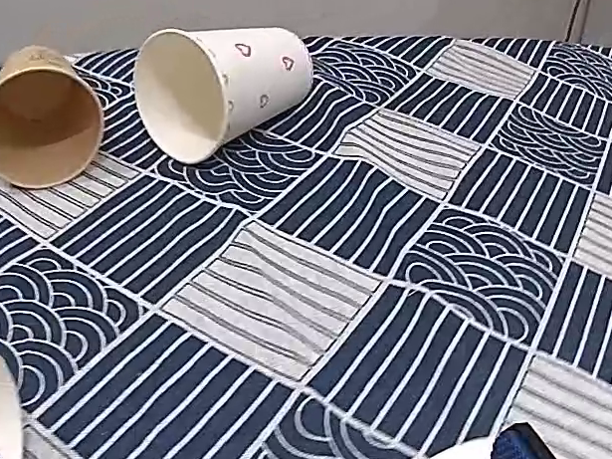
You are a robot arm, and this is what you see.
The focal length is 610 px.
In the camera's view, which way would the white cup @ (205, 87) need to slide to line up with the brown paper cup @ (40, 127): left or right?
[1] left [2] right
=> [1]
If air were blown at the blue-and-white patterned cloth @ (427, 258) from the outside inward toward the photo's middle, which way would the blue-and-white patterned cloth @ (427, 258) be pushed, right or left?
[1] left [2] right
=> [1]
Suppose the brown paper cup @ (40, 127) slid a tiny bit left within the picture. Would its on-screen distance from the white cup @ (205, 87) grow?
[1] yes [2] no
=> [1]
